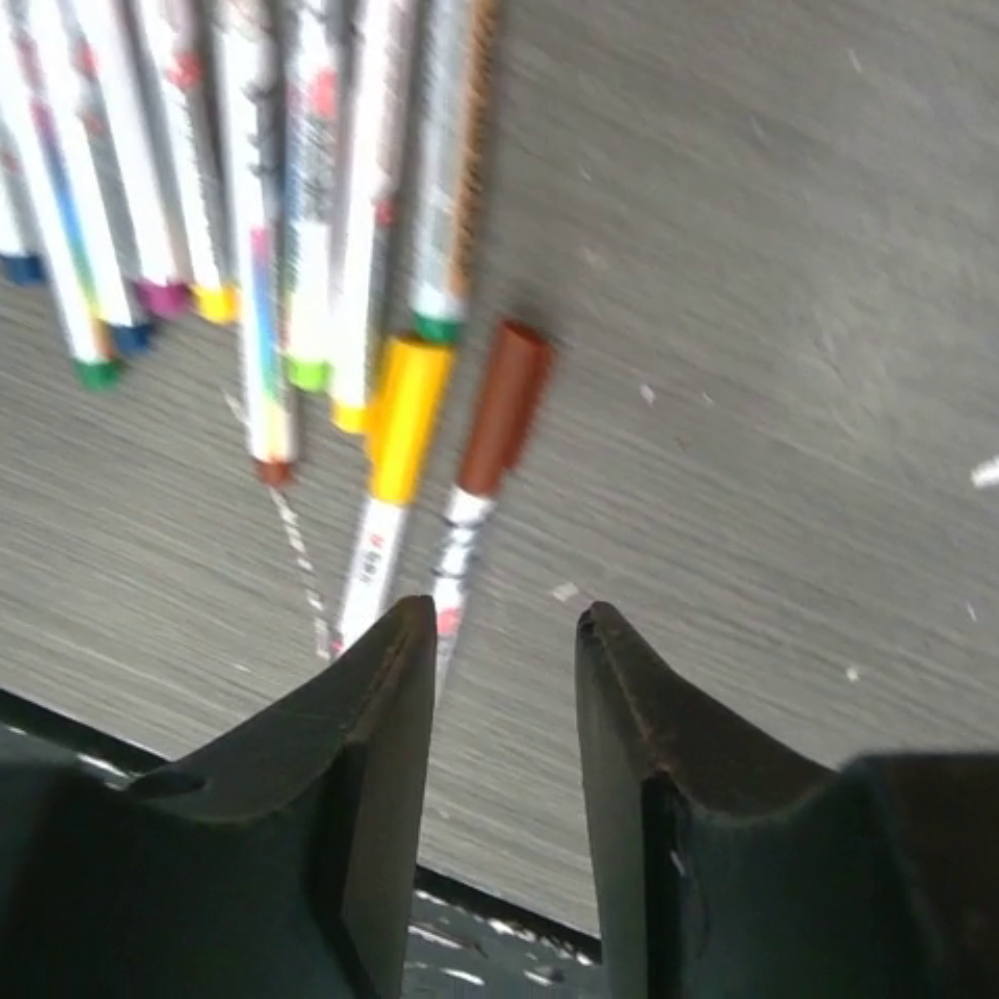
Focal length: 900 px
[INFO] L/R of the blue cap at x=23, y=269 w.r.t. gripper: left
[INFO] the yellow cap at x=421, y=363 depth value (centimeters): 20.1
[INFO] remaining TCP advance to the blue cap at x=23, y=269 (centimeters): 9.1
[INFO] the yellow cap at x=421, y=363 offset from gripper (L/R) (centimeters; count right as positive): -1.8
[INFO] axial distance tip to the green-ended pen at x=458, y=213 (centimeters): 8.5
